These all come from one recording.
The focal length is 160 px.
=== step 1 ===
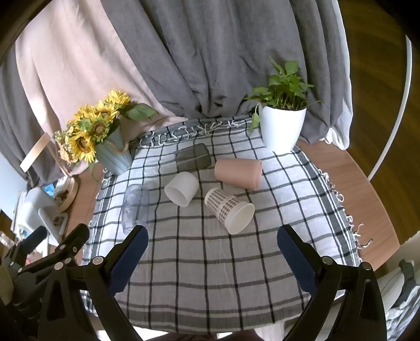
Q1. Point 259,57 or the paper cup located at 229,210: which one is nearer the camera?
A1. The paper cup located at 229,210.

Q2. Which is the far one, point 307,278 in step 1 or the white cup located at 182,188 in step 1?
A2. The white cup located at 182,188 in step 1.

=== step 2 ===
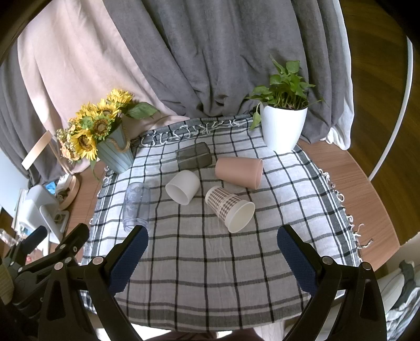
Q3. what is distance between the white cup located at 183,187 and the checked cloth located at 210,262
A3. Roughly 171 millimetres.

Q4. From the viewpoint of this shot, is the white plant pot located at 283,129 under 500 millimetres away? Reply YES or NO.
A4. YES.

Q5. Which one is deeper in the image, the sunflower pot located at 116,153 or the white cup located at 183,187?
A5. The sunflower pot.

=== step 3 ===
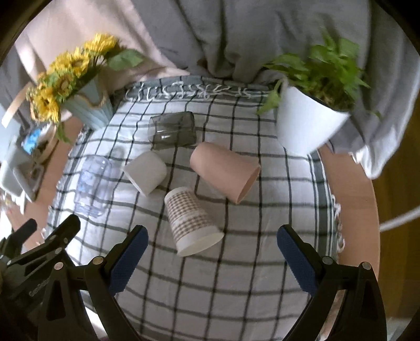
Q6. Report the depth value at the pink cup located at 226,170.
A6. Roughly 243 millimetres.

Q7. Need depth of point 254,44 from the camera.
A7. Roughly 235 millimetres.

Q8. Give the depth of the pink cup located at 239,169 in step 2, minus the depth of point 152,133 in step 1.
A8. -203 millimetres.

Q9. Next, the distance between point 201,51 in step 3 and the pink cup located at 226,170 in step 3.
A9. Roughly 306 millimetres.

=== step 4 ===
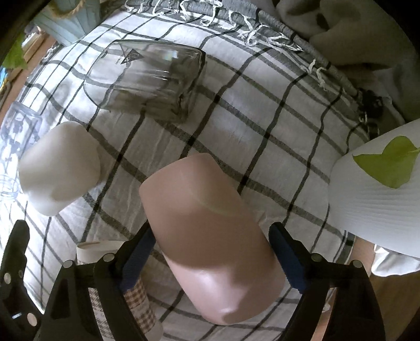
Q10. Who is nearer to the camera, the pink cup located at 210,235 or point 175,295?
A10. The pink cup located at 210,235.

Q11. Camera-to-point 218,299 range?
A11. Roughly 73 millimetres.

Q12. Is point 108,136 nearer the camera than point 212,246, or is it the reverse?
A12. Point 212,246.

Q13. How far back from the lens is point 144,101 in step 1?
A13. Roughly 479 millimetres.

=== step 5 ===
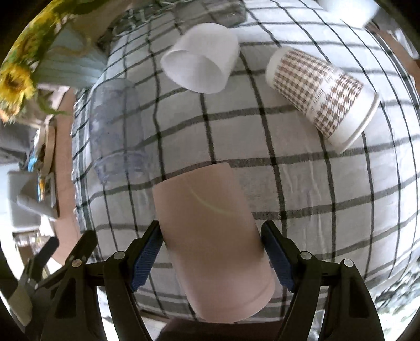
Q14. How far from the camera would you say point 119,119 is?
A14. Roughly 141 millimetres.

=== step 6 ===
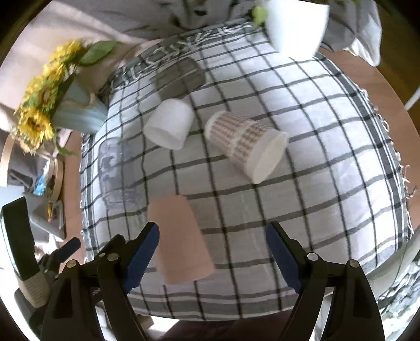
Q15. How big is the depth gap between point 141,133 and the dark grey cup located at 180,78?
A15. Roughly 51 millimetres.

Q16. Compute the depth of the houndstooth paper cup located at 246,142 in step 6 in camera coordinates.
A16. Roughly 166 millimetres.

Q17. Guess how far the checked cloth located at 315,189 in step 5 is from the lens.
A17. Roughly 133 millimetres.

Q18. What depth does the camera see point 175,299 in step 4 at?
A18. Roughly 130 millimetres.

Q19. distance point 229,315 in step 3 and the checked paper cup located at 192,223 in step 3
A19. Roughly 177 millimetres.

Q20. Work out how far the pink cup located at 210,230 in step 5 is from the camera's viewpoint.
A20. Roughly 89 millimetres.

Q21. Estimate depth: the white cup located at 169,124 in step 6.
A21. Roughly 208 millimetres.

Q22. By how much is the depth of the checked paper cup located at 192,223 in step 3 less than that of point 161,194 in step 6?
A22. 47 millimetres.

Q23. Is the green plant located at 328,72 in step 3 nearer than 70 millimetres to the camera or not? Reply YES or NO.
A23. NO.

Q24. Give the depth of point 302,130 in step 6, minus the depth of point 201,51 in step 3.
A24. -88 millimetres.

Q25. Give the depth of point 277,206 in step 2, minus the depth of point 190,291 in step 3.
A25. 131 millimetres.

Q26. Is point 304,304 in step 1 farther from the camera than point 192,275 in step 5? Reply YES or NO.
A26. YES.

